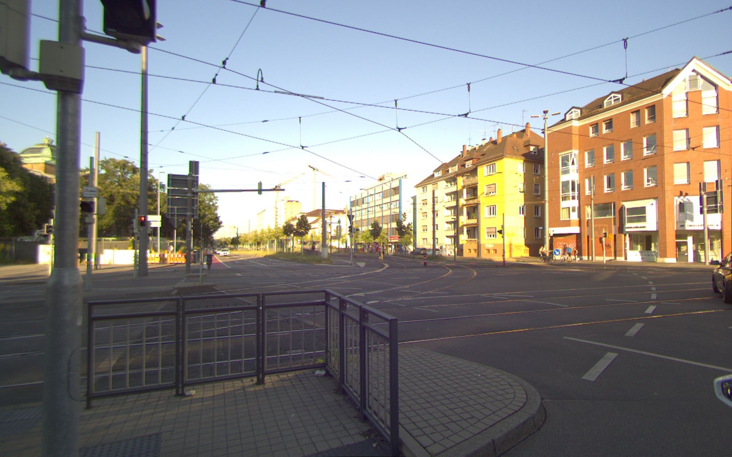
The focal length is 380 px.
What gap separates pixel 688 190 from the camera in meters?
37.5

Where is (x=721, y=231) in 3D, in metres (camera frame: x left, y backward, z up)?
(-34.27, -36.43, -0.05)

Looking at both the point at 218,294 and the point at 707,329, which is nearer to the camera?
the point at 707,329

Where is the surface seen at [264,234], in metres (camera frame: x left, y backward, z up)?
(21.06, -75.89, -0.56)

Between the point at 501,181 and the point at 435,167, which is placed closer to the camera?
the point at 501,181

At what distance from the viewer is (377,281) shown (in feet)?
50.4

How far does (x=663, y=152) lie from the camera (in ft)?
126

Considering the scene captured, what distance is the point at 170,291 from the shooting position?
12272 millimetres

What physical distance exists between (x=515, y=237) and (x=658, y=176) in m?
21.4

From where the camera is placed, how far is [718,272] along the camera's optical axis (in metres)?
9.39

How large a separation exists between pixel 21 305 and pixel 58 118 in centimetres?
1057

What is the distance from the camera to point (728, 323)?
7224mm

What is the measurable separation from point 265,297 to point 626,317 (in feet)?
29.1

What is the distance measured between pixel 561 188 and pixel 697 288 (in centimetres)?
4269

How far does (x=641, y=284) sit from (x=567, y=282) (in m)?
2.51

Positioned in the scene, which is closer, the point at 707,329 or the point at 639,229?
the point at 707,329

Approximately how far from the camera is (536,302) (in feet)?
32.2

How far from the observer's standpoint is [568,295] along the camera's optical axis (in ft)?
37.4

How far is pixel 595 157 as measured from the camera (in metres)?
45.0

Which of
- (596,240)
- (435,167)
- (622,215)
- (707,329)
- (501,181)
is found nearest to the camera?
(707,329)

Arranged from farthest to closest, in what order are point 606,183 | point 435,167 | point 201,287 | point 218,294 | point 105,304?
point 435,167 → point 606,183 → point 201,287 → point 218,294 → point 105,304

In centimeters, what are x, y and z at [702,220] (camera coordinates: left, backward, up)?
(-3096, -3487, 99)

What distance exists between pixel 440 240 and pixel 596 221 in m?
34.1
